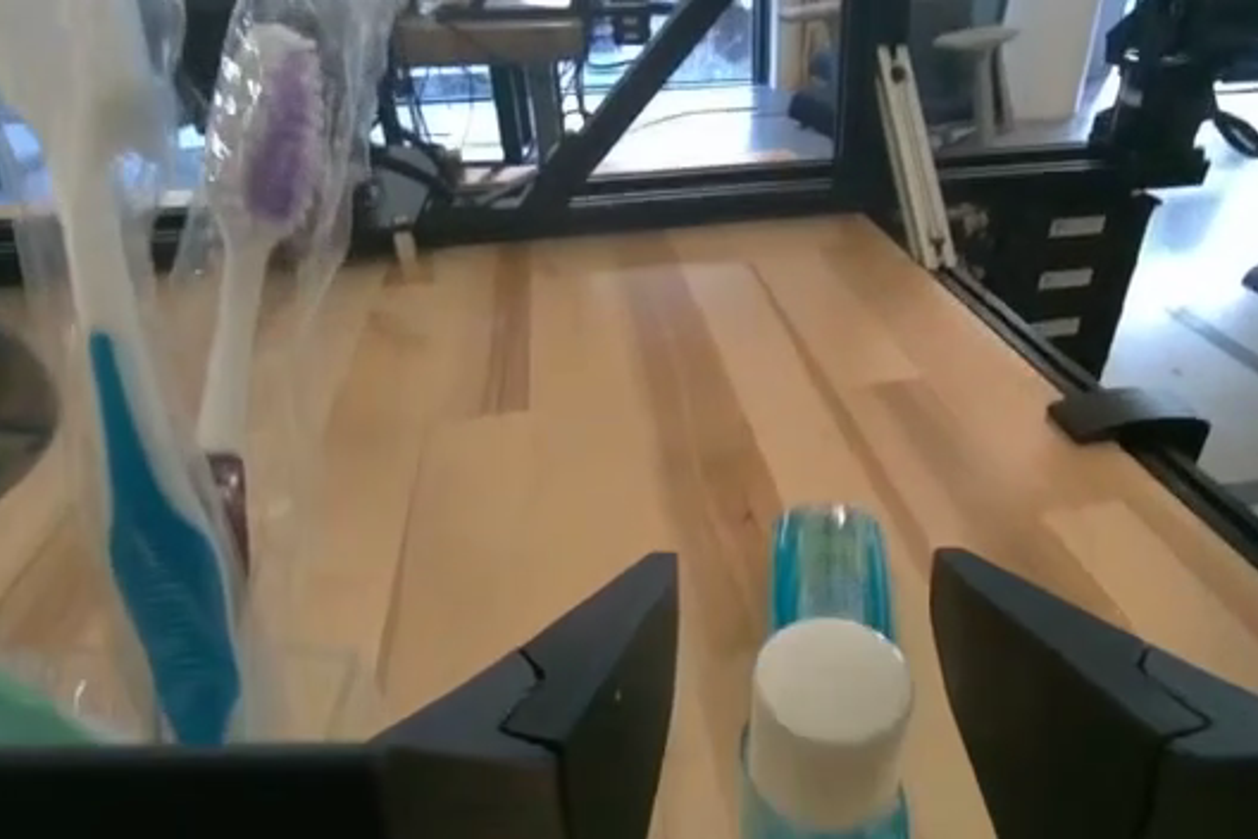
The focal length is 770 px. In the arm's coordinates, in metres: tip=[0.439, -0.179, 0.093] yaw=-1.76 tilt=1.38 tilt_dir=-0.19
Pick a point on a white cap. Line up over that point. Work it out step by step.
White cap: pixel (830, 704)
Spot straight below the gripper: (811, 631)
Offset right in the picture ≈ 0.002 m
Offset up in the picture ≈ -0.012 m
Picture right, in the arm's axes = (cos(yaw), sin(yaw)) = (cos(-1.76), sin(-1.76)) = (-0.188, -0.982)
Picture up, in the arm's axes = (-sin(yaw), cos(yaw)) = (0.982, -0.188)
Move = offset right × picture right + offset up × picture up = 0.002 × (-0.188, -0.982) + (-0.012) × (0.982, -0.188) = (-0.012, 0.000) m
Goal = tip + move = (0.439, -0.179) + (-0.012, 0.000) = (0.427, -0.179) m
Length of the move = √((-0.012)² + 0.000²) = 0.012 m
Lined up to begin with (within 0.02 m)? 0.012 < 0.02, so yes
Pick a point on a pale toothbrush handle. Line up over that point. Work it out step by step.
Pale toothbrush handle: pixel (227, 384)
Spot straight below the gripper: (811, 631)
Offset right in the picture ≈ -0.092 m
Offset up in the picture ≈ 0.024 m
Picture right, in the arm's axes = (cos(yaw), sin(yaw)) = (cos(-1.76), sin(-1.76)) = (-0.188, -0.982)
Picture up, in the arm's axes = (-sin(yaw), cos(yaw)) = (0.982, -0.188)
Move = offset right × picture right + offset up × picture up = -0.092 × (-0.188, -0.982) + 0.024 × (0.982, -0.188) = (0.041, 0.086) m
Goal = tip + move = (0.439, -0.179) + (0.041, 0.086) = (0.480, -0.093) m
Length of the move = √(0.041² + 0.086²) = 0.095 m
Lined up to begin with (within 0.02 m)? 0.095 ≥ 0.02, so no
